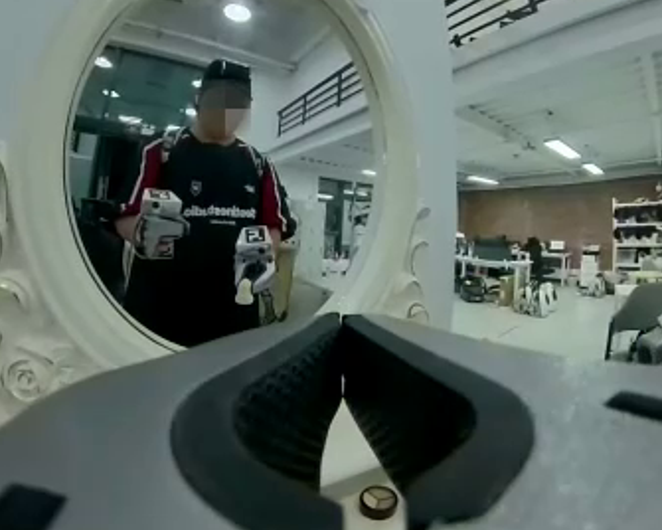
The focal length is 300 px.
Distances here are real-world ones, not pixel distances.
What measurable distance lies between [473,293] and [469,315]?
85.4 cm

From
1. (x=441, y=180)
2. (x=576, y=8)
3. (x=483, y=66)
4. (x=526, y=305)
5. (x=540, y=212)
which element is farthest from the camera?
(x=540, y=212)

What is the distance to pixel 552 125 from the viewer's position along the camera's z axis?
10.492ft

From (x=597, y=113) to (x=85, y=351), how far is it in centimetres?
465.4

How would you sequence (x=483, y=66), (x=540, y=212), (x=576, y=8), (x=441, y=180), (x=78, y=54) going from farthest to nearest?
1. (x=540, y=212)
2. (x=483, y=66)
3. (x=576, y=8)
4. (x=441, y=180)
5. (x=78, y=54)

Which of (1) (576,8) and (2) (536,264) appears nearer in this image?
(1) (576,8)

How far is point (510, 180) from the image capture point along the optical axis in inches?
193.10

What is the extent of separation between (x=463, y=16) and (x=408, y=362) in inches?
150.50

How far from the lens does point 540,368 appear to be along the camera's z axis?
0.231 ft

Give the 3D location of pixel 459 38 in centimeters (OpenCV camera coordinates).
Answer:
(146.9, -240.9, 248.9)

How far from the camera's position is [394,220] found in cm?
48.3

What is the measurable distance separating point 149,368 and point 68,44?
1.175 ft

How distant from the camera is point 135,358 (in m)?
0.302

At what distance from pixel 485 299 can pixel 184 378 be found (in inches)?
228.13

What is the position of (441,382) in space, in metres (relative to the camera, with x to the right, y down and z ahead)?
(0.027, 0.030, 0.073)

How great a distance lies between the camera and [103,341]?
281 mm

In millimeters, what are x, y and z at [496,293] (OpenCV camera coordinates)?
(2926, 630, 5088)

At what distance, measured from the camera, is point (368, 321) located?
4.39 inches

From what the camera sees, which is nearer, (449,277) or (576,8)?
(449,277)

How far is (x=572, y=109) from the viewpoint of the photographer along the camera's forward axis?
105.34 inches

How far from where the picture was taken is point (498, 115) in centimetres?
315.4

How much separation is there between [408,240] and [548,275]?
248.61 inches

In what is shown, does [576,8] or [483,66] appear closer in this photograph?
[576,8]
